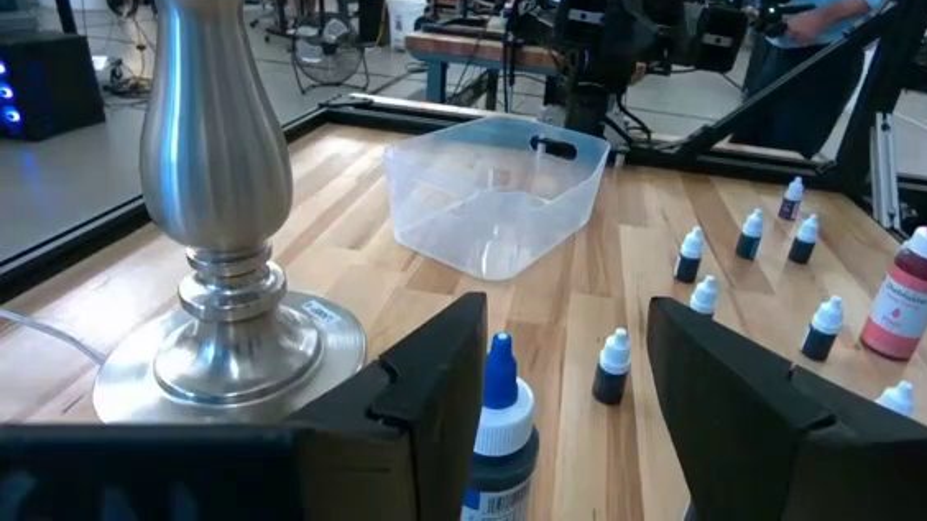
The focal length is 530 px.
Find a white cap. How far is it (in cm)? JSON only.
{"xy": [615, 355], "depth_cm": 31.2}
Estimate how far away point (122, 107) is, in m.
3.466
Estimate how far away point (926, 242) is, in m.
0.364
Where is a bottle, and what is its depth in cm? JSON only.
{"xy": [914, 288], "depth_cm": 37.3}
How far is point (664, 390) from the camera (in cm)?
9.8
